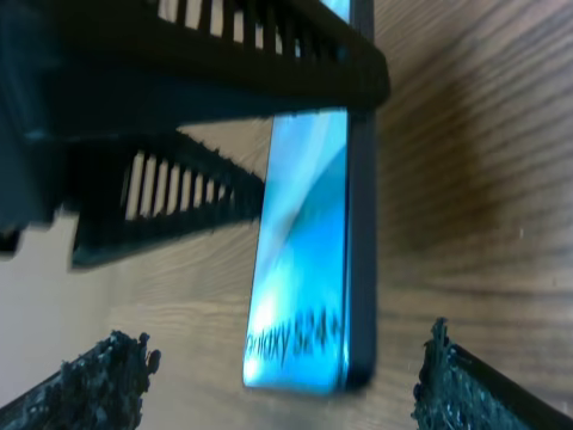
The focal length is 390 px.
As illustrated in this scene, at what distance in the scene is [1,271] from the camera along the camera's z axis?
714 mm

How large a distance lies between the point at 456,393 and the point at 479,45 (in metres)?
0.154

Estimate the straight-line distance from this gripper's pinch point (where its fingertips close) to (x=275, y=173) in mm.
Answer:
72

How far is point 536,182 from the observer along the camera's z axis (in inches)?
5.51

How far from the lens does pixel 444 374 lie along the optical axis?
8.3 centimetres

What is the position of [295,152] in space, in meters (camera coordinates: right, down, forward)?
(0.003, -0.021, 0.132)

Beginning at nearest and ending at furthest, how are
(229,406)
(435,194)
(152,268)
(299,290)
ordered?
(299,290), (435,194), (229,406), (152,268)

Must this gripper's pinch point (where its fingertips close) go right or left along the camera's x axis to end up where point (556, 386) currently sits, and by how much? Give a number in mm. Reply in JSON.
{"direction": "right", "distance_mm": 87}

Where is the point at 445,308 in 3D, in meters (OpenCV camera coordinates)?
(0.066, 0.039, 0.161)

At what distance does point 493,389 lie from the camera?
66mm

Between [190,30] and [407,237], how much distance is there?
0.487 feet

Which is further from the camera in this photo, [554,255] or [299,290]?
[554,255]

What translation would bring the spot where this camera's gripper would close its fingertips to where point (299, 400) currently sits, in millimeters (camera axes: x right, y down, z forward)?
(7, 76, 135)

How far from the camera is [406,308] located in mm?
178

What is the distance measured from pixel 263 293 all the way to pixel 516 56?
13.8cm

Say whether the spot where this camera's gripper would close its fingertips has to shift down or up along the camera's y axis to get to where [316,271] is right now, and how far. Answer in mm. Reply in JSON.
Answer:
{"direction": "up", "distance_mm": 20}

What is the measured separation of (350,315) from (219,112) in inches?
1.98

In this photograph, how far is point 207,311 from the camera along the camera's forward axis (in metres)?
0.366

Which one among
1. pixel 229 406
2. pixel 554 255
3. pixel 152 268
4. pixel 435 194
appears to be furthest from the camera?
pixel 152 268

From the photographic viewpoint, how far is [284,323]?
10.9 cm

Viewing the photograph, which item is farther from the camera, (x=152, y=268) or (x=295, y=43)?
(x=152, y=268)

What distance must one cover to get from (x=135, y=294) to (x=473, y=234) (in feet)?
1.874

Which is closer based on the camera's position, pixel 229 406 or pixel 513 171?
pixel 513 171

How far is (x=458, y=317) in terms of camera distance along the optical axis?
0.510ft

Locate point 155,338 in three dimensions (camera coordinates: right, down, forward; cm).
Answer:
(-16.4, 15.5, 48.4)

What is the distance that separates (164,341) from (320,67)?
1.443ft

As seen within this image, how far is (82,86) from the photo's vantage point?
0.180 ft
